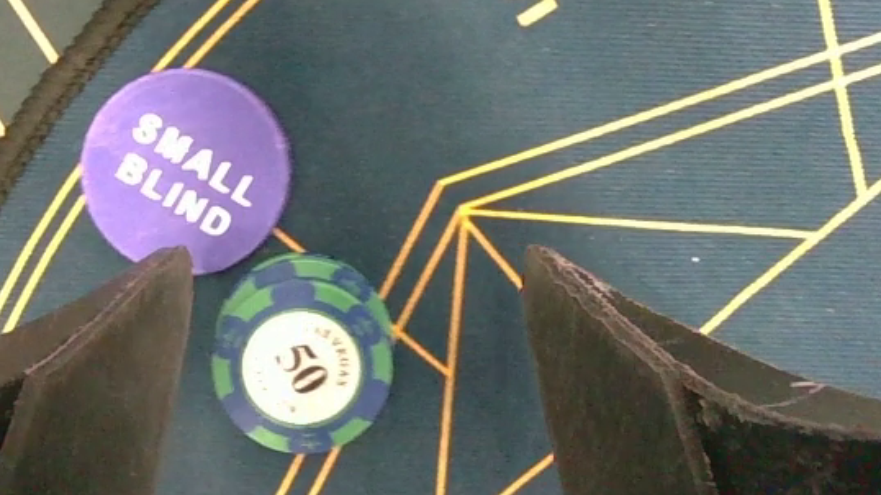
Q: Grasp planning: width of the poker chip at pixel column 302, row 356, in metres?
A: Around 0.041 m
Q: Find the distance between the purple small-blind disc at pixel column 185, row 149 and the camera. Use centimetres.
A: Around 16.2 cm
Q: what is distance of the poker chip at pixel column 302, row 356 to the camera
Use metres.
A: Around 0.158 m
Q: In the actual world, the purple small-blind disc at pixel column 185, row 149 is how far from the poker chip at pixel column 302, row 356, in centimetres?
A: Around 5.3 cm
